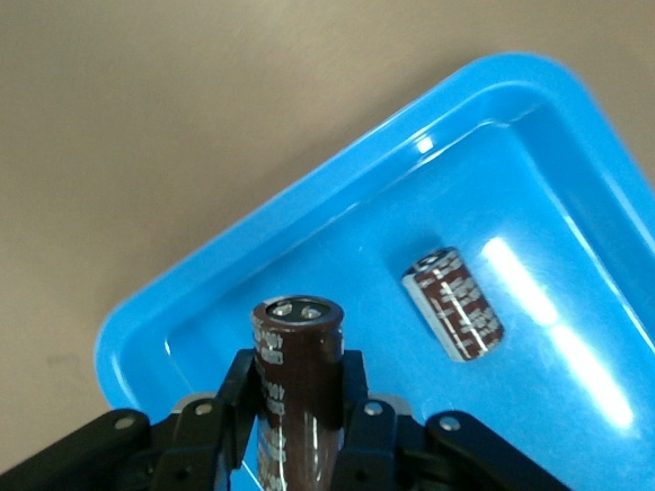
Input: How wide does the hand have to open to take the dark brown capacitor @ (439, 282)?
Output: Roughly 27 millimetres.
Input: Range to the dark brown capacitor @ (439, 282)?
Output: Roughly 192 millimetres.
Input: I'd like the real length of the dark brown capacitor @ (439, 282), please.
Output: Roughly 51 millimetres.
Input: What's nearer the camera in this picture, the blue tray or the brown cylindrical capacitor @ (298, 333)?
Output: The brown cylindrical capacitor.
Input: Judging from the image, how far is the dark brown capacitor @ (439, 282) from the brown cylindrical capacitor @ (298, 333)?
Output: Roughly 84 millimetres.
